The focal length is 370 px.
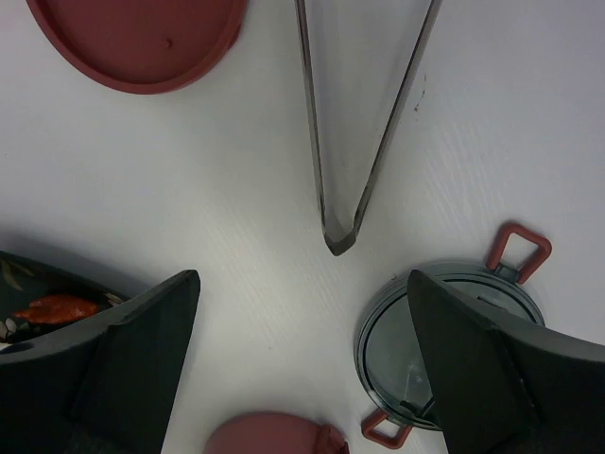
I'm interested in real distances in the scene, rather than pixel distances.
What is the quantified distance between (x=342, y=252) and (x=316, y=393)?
0.434 feet

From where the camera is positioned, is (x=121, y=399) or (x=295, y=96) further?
(x=295, y=96)

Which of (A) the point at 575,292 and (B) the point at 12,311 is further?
(B) the point at 12,311

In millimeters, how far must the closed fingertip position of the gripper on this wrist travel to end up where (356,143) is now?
133

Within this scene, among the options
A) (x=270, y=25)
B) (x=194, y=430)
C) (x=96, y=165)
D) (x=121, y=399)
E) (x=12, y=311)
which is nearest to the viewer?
(x=121, y=399)

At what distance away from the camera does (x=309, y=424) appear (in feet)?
1.063

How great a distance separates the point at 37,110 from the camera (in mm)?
261

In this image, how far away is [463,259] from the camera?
0.270 m

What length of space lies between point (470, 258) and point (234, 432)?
241 mm

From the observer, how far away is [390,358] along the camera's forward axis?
0.942 feet

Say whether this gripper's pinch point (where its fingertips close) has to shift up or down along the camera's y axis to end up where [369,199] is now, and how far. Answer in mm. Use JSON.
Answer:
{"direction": "up", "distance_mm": 42}

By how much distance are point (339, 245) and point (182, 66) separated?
162 millimetres

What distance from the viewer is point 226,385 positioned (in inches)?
12.67

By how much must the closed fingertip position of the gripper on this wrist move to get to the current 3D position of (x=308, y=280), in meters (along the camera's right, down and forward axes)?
(0.004, 0.018, 0.136)

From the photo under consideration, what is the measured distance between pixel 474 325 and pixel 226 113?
213 mm

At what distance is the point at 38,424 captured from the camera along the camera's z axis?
0.063 meters

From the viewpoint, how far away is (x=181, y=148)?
26.1cm

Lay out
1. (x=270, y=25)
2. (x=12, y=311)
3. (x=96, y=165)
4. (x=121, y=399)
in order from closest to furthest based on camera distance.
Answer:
(x=121, y=399)
(x=270, y=25)
(x=96, y=165)
(x=12, y=311)

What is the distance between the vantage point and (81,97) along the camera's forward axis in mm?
256

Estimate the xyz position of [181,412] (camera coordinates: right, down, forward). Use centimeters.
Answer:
(-11.3, 16.6, 33.5)

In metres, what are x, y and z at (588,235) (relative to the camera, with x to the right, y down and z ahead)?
(0.198, 0.003, 0.257)

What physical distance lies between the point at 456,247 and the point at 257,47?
0.193 m

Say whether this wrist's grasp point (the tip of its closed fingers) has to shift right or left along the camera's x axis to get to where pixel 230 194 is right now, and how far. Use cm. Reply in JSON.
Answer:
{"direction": "left", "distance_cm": 5.3}

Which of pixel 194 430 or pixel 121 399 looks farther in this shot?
pixel 194 430

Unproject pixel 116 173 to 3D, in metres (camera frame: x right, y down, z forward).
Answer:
(-0.140, -0.042, 0.271)

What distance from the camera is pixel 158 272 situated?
11.54 inches

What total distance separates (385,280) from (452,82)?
143 millimetres
